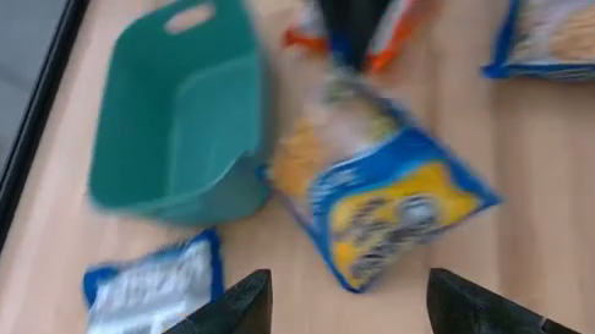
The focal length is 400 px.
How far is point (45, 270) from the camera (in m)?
0.430
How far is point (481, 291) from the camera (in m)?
0.090
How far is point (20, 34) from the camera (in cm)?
262.6
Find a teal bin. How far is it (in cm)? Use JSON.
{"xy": [181, 136], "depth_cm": 41.4}
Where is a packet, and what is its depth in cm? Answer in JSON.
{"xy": [146, 293], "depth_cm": 33.1}
